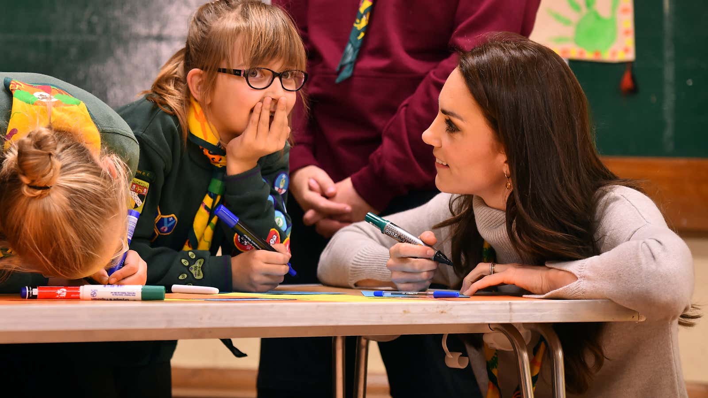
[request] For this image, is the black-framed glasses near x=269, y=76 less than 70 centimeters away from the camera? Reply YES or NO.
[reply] NO.
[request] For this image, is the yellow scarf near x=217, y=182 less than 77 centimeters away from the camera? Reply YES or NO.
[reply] NO.
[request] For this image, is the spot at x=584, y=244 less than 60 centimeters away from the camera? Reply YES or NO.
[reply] NO.
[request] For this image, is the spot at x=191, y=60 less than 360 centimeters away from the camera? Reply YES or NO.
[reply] YES.
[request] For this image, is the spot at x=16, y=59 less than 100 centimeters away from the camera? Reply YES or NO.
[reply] NO.
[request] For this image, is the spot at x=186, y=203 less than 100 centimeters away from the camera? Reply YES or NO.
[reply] NO.
